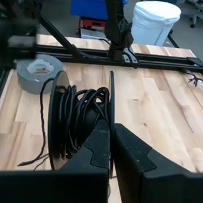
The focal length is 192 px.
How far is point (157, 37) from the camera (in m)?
1.833
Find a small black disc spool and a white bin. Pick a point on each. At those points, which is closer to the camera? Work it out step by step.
Small black disc spool: at (81, 116), depth ≈ 12.6 cm
White bin: at (157, 19), depth ≈ 165.8 cm
Comparison: 12.6 < 165.8
Answer: small black disc spool
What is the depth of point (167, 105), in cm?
60.4
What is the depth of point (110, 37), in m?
0.653
